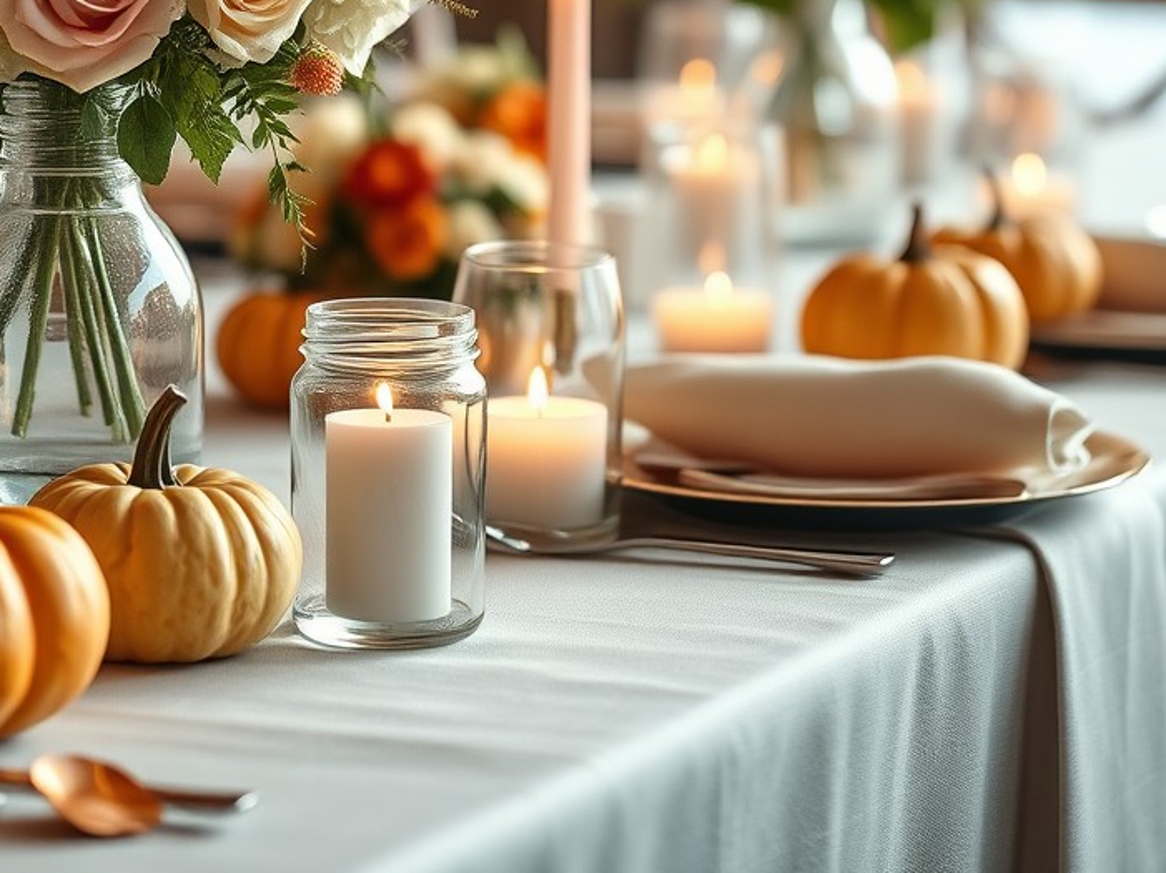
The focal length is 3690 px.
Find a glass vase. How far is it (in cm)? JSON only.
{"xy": [57, 310], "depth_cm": 156.8}
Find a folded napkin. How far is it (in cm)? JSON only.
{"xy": [860, 419], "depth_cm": 166.3}
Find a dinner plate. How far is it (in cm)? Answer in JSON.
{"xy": [897, 508], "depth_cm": 160.2}
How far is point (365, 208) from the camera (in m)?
2.03
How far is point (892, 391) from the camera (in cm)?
166.9
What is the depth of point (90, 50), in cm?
147.9
